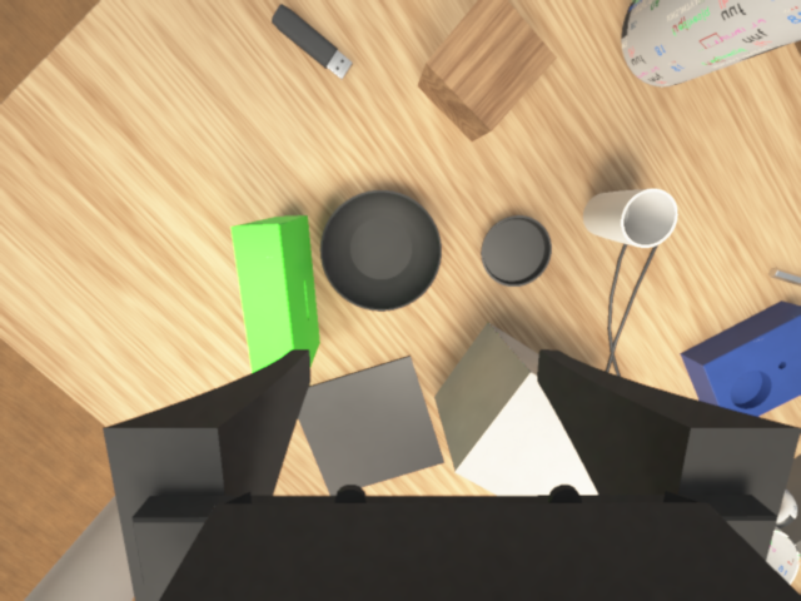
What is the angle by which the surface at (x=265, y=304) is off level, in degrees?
0 degrees
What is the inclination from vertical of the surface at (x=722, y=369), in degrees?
90 degrees
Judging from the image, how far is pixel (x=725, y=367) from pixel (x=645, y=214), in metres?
0.138 m
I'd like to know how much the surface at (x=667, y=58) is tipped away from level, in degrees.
90 degrees
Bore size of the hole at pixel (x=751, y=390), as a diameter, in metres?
0.033 m
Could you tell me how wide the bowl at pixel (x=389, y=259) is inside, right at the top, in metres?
0.079 m
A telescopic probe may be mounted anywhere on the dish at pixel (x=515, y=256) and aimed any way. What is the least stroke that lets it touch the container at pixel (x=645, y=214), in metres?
0.029 m
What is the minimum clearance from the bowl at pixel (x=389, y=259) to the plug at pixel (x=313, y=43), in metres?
0.073 m
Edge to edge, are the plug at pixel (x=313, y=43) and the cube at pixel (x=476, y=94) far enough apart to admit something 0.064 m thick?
No
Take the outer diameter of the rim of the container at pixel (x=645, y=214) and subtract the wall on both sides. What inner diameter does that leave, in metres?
0.033 m
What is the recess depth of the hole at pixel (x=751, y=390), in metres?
0.008 m
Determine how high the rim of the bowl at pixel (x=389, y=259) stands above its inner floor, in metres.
0.019 m
